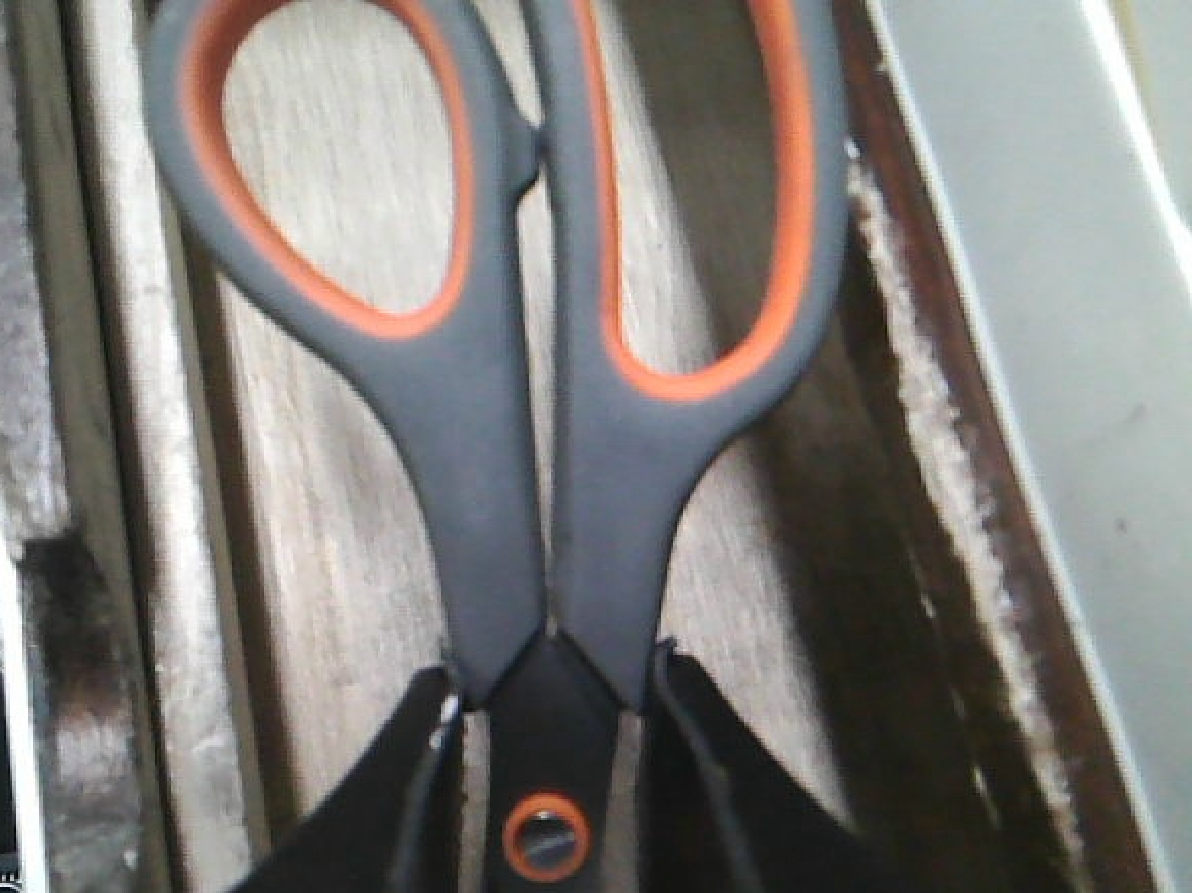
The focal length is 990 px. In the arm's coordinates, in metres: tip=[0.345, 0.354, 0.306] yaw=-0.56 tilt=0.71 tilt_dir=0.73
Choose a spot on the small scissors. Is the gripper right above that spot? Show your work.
Small scissors: at (511, 407)
Going straight down, the gripper lands at: (554, 737)
Gap right in the picture ≈ -0.011 m
Gap up in the picture ≈ 0.029 m
Picture right, in the arm's axes = (cos(yaw), sin(yaw)) = (cos(-0.56), sin(-0.56)) = (0.847, -0.531)
Picture up, in the arm's axes = (-sin(yaw), cos(yaw)) = (0.531, 0.847)
Move = gap right × picture right + gap up × picture up = -0.011 × (0.847, -0.531) + 0.029 × (0.531, 0.847) = (0.006, 0.030) m
New position = tip + move = (0.345, 0.354) + (0.006, 0.030) = (0.351, 0.384) m
Distance to move = √(0.006² + 0.030²) = 0.031 m
Lined up (within 0.02 m)? 0.031 ≥ 0.02, so no
